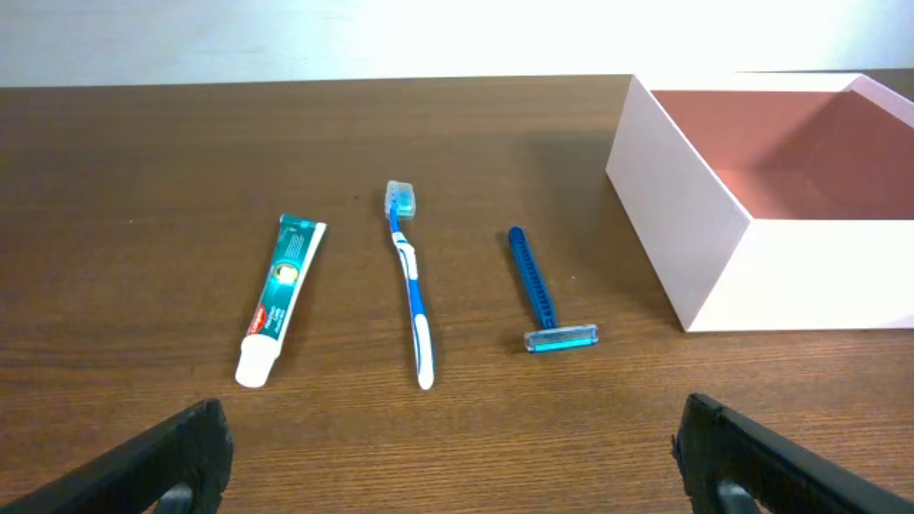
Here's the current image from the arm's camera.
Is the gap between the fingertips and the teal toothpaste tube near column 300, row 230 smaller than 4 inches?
No.
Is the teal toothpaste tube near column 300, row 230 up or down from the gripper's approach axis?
Down.
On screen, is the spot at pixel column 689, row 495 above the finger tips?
No.
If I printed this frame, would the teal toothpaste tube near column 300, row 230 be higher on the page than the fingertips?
Yes.
